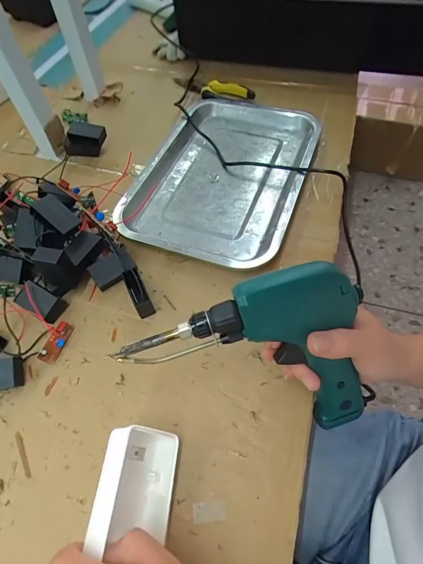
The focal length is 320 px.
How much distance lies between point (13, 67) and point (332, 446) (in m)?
0.573

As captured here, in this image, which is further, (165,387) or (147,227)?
(147,227)

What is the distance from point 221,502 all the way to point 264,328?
0.146m

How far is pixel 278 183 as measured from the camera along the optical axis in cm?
45.2

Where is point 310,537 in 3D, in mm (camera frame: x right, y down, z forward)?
(99, 256, 324)

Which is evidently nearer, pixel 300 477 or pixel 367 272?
pixel 300 477

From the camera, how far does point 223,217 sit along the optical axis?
0.415m

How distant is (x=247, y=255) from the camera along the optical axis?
0.380 m

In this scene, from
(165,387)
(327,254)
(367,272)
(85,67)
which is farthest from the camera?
(367,272)

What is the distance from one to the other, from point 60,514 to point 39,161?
18.19 inches

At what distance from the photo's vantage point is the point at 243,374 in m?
0.311

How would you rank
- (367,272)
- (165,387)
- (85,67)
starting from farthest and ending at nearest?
(367,272) → (85,67) → (165,387)

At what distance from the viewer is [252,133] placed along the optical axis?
50.4 cm

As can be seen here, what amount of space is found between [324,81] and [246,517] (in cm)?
68.2

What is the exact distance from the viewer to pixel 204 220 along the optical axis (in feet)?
1.351

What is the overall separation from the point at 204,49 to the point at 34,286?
2.197ft

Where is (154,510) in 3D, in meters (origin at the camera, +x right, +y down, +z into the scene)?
(-0.044, 0.176, 0.249)

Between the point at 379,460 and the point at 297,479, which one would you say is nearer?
the point at 297,479

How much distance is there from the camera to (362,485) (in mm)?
321

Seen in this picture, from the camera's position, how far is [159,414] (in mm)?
297

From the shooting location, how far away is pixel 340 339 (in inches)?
9.28

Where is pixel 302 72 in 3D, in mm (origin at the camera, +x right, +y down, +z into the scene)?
(164, -377, 582)

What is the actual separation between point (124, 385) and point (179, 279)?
12.9cm
